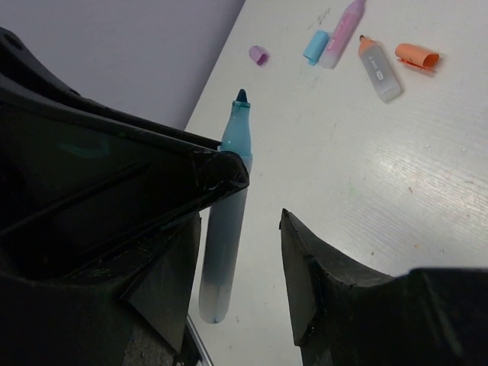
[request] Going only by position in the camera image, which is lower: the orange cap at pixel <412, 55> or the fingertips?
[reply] the fingertips
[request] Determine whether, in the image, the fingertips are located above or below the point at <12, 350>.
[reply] above
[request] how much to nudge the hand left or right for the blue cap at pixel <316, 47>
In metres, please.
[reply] right 0.096 metres
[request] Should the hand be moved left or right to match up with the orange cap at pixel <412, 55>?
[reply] right
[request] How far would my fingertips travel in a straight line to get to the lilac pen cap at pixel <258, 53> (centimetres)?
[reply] 43.7 centimetres
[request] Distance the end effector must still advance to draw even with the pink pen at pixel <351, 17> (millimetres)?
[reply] 336 millimetres
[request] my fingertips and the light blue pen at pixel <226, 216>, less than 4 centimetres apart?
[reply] yes
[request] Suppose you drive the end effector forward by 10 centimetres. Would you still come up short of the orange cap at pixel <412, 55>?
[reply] yes
